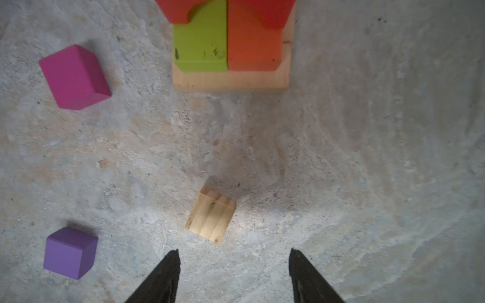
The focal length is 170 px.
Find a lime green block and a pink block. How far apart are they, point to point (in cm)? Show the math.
Lime green block: pixel (199, 53), depth ≈ 9.3 cm
Pink block: pixel (71, 70), depth ≈ 11.2 cm
Offset across the image ≈ 8.7 cm
Depth offset = 11.2 - 9.3 = 1.9 cm
Distance = sqrt(offset across the image^2 + depth offset^2) = sqrt(8.7^2 + 1.9^2) = 8.9 cm
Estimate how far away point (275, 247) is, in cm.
14.3
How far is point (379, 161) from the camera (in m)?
0.127
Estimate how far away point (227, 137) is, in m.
0.130
